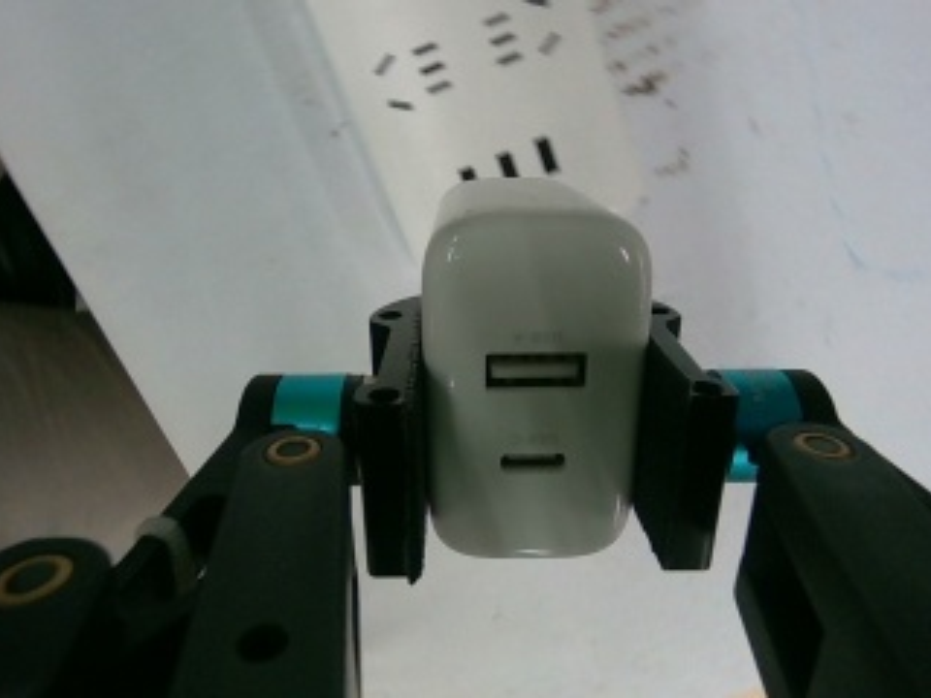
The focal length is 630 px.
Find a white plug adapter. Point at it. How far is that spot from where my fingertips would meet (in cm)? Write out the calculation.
Where the fingertips would meet: pixel (505, 397), depth ≈ 11.2 cm
White plug adapter: pixel (536, 269), depth ≈ 8.9 cm
Ahead = object depth - fingertip depth = 8.9 - 11.2 = -2.3 cm
Right of the fingertips ≈ 0.3 cm
Down from the fingertips ≈ -2.0 cm
Straight-line distance = sqrt(ahead^2 + right^2 + down^2) = sqrt((-2.3)^2 + 0.3^2 + (-2.0)^2) = 3.1 cm
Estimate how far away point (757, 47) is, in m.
0.24
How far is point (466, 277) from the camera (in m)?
0.09
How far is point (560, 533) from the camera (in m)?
0.10
